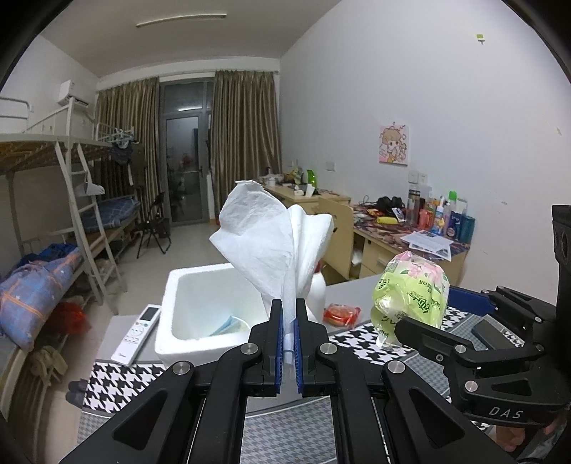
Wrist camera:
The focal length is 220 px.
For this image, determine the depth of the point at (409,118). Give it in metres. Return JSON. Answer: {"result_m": 1.156}
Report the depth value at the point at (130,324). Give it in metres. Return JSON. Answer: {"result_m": 0.391}
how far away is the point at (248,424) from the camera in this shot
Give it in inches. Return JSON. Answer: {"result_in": 9.2}
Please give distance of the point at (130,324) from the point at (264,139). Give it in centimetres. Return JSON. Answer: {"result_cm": 366.9}
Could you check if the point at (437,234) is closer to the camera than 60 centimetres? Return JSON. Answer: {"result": false}
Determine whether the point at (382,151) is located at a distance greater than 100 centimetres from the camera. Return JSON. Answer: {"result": true}
